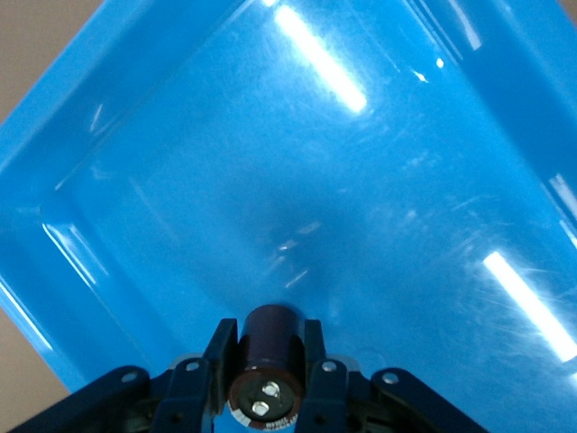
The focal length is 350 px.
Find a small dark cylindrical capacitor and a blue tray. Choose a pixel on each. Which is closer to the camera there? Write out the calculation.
Small dark cylindrical capacitor: pixel (267, 388), depth ≈ 12.5 cm
Blue tray: pixel (355, 161), depth ≈ 15.7 cm
Depths: 12.5 < 15.7
Closer to the camera: small dark cylindrical capacitor
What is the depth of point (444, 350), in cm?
16.7
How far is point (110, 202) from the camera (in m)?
0.185
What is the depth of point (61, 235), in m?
0.195
